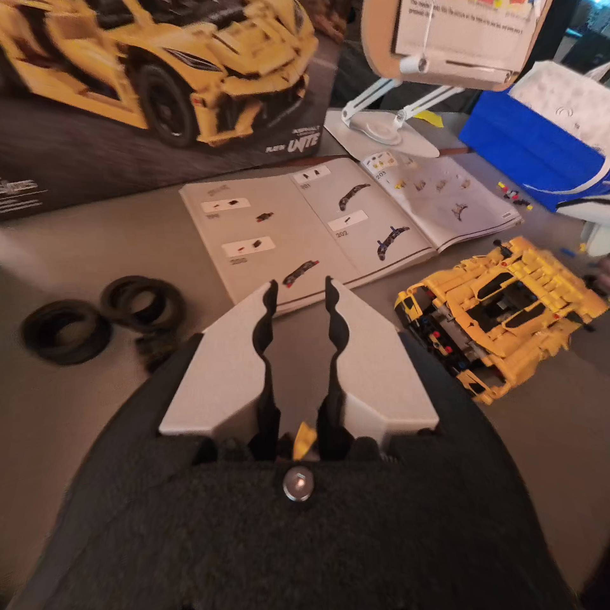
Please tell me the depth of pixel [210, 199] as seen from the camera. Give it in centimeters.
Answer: 28.9 centimeters
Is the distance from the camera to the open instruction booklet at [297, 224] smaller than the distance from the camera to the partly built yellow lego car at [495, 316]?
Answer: no
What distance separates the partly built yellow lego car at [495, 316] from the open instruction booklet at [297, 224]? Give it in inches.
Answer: 9.0 inches
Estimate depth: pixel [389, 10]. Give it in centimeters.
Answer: 27.8 centimeters
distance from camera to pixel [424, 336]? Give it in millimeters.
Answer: 249 millimeters
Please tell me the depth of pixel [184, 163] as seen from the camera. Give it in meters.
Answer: 0.282 meters
